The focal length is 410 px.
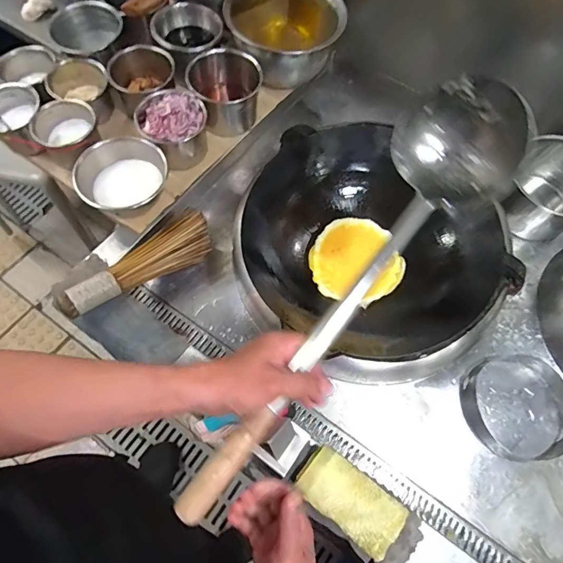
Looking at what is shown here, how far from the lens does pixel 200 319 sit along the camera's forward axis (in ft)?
2.628

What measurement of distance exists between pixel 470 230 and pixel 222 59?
2.033 feet

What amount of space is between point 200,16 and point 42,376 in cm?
87.8

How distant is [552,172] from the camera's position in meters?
0.857

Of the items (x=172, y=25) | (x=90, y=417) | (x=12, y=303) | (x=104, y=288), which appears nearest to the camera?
(x=90, y=417)

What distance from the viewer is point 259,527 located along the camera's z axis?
0.503 m

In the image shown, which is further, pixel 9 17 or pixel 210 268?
pixel 9 17

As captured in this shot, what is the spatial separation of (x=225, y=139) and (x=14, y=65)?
46.8cm

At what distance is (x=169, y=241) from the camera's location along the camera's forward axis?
0.772 meters

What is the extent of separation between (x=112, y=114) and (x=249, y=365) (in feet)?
2.497

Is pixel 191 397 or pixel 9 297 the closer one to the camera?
pixel 191 397

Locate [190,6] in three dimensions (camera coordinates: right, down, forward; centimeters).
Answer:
(-20.3, -61.0, 90.4)

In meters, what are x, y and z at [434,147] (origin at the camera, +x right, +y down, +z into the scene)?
(0.182, -0.159, 0.483)

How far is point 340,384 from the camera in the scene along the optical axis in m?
0.746

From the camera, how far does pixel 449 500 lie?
684mm

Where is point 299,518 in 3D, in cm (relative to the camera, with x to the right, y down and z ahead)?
(1.9, 25.6, 43.8)

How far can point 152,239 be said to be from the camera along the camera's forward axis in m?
0.779

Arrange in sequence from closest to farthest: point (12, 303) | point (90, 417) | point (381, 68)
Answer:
point (90, 417) < point (381, 68) < point (12, 303)

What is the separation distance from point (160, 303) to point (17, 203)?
121.4 centimetres

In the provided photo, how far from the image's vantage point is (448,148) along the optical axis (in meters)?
0.497

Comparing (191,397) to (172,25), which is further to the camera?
(172,25)

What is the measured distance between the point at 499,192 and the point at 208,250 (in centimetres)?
59.3

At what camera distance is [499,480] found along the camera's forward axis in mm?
693
